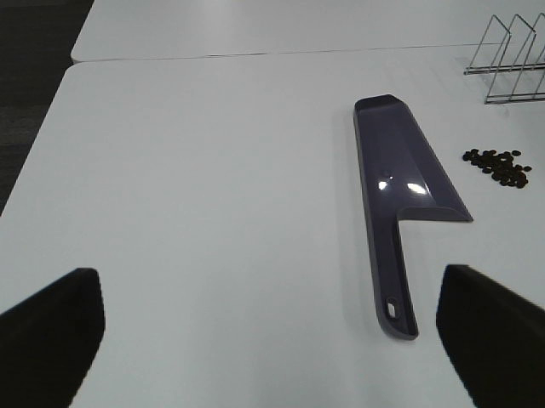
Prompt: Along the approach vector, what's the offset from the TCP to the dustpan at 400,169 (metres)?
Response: Around 0.368 m to go.

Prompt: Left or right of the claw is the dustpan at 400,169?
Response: Pretty sure it's right.

